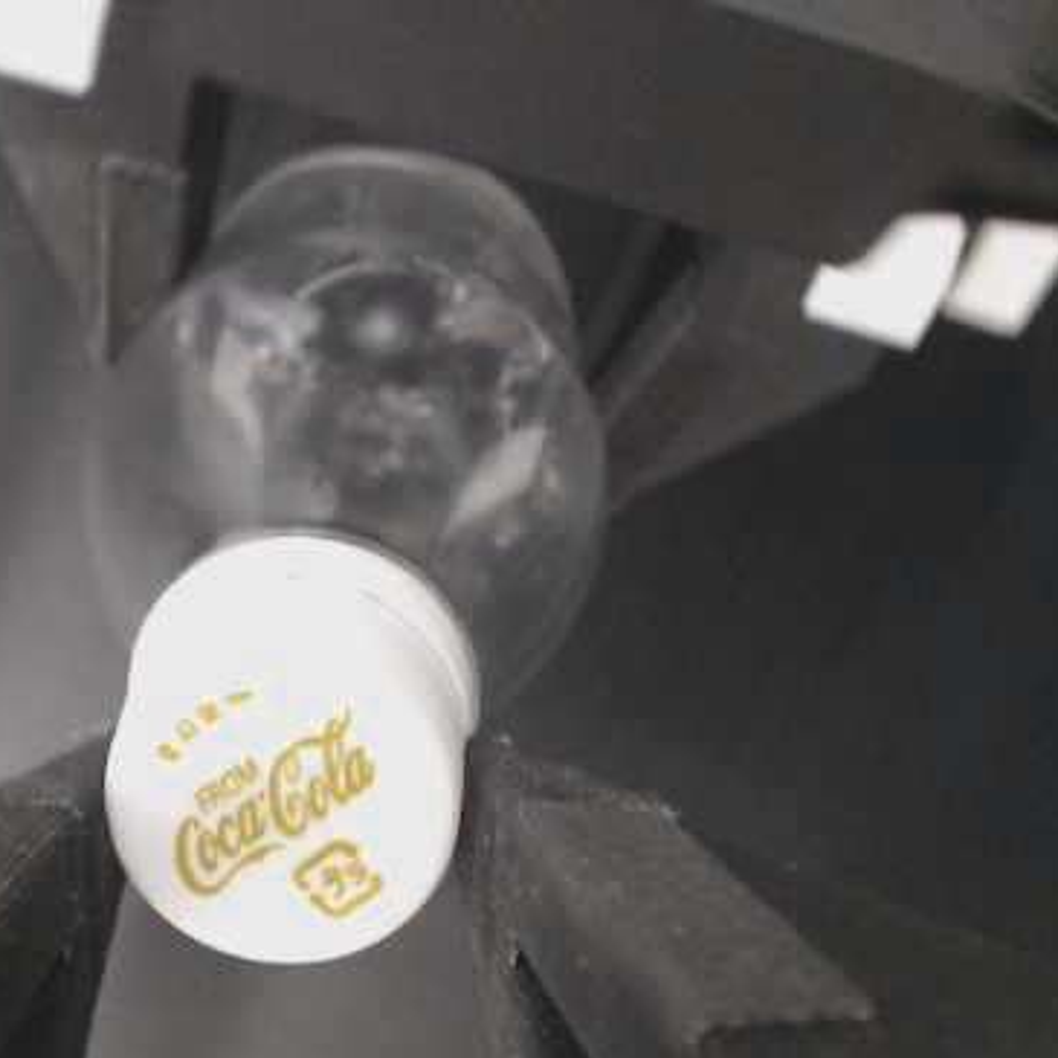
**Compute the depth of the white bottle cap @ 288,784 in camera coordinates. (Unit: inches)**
5 in.

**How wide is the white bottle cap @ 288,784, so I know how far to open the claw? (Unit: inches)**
1 in.

